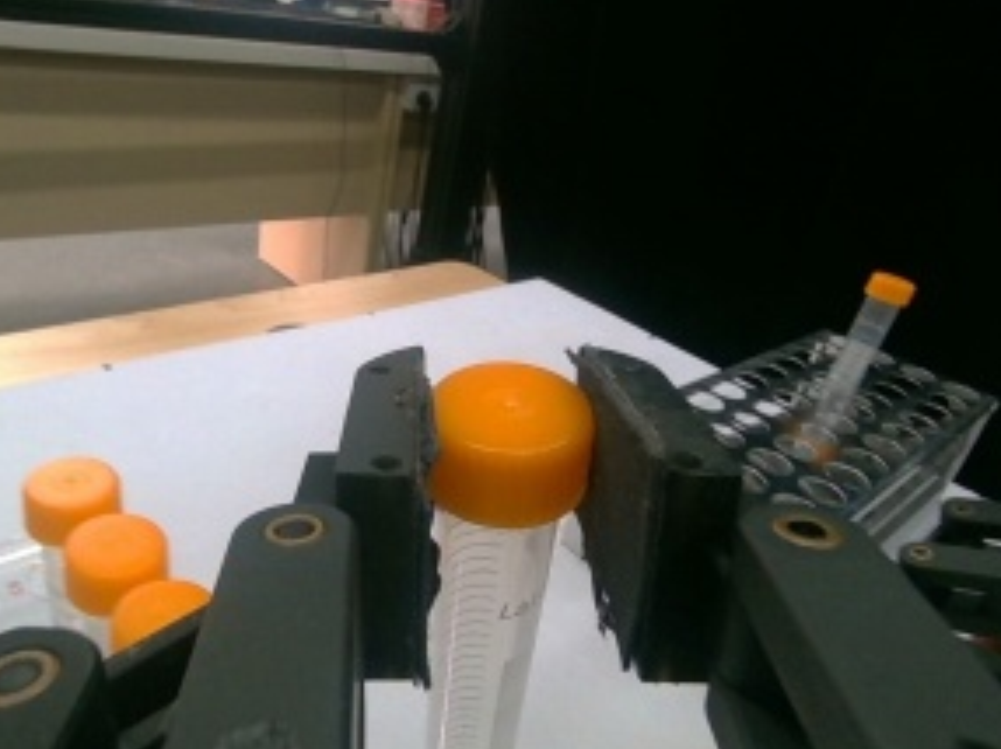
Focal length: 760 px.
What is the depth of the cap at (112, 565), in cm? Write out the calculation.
Real size ≈ 1.9 cm
Edges: (68, 565), (166, 565)
Apparent size = 166 - 68 = 98 px
Depth = focal length * real size / apparent size = 760 * 1.9 / 98 = 14.7 cm
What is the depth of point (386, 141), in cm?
181.2
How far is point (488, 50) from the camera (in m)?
1.48
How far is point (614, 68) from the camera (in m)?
1.29
